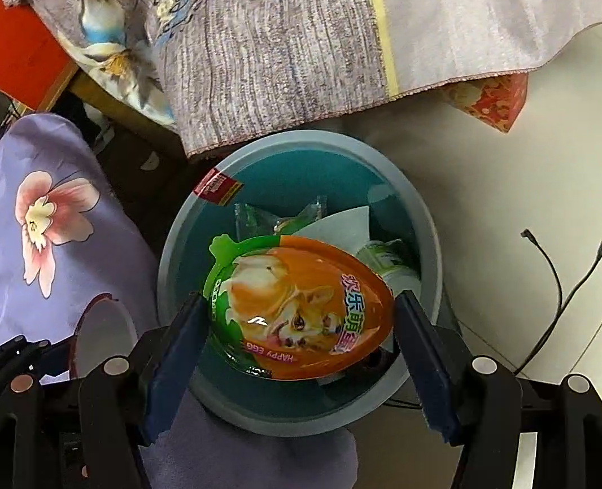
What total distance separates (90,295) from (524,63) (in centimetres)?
43.8

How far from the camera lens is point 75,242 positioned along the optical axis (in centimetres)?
27.5

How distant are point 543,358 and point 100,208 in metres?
0.690

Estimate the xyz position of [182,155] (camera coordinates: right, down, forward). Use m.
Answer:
(-0.258, -0.190, 0.707)

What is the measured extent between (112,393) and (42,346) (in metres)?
0.152

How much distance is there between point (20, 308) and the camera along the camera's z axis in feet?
1.025

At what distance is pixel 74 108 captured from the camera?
51.1cm

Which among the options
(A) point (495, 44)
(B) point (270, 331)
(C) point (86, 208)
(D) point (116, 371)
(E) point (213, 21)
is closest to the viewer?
(D) point (116, 371)

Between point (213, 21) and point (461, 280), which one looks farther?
point (461, 280)

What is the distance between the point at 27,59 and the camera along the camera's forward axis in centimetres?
41.2

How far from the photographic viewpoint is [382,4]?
234mm

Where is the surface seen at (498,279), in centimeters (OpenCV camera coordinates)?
(35.0, 6.9, 54.6)

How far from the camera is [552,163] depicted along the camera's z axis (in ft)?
1.762

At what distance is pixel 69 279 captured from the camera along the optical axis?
25.1 cm

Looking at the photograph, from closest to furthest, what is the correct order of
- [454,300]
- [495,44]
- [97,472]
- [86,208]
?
[97,472]
[495,44]
[86,208]
[454,300]

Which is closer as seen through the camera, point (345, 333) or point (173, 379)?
point (173, 379)

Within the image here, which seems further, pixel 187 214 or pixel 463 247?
pixel 463 247

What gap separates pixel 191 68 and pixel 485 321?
588 millimetres

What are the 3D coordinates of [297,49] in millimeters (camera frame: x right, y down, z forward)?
(-3, -162, 258)

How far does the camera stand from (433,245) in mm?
201

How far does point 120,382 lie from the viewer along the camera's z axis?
0.069m

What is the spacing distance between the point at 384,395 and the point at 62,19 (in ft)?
1.884

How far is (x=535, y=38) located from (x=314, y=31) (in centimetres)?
20.6
